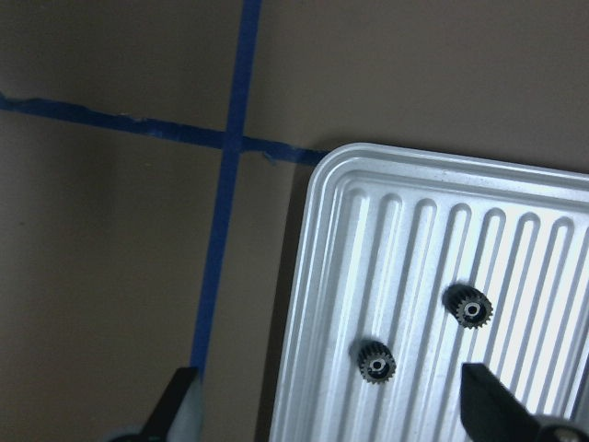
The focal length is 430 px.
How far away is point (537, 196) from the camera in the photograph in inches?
9.37

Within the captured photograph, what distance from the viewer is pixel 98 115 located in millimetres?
234

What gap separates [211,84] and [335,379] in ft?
0.610

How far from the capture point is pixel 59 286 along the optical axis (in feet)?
0.821

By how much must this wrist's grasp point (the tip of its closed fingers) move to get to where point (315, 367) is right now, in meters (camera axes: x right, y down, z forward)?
(-0.002, 0.030, 0.096)

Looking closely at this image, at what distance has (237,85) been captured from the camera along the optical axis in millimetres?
231

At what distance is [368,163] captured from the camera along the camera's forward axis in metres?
0.235

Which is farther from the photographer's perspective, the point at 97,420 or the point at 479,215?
the point at 97,420

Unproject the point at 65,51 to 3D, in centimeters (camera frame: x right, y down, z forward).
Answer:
(-12.6, -9.0, 22.8)

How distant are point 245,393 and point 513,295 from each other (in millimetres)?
170

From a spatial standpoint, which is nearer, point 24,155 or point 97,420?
point 24,155

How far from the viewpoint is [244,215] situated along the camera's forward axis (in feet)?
0.796

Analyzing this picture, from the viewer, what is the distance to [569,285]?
246 mm

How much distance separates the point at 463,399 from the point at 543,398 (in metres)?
0.157

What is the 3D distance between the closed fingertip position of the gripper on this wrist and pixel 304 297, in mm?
90

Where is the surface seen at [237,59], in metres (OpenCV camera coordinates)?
(-0.033, -0.085, 0.228)

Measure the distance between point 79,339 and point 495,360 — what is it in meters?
0.251

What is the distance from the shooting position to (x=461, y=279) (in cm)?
24.7

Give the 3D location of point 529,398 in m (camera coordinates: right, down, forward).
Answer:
(0.141, 0.111, 0.260)

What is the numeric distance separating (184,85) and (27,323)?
171mm

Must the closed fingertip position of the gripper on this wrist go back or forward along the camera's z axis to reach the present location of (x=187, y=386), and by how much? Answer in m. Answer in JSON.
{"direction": "back", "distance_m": 0.029}

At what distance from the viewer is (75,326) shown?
10.01 inches

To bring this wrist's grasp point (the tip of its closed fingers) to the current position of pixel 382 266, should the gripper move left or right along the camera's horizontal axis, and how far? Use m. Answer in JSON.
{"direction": "right", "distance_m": 0.037}

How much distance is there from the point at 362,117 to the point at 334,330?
0.124 meters
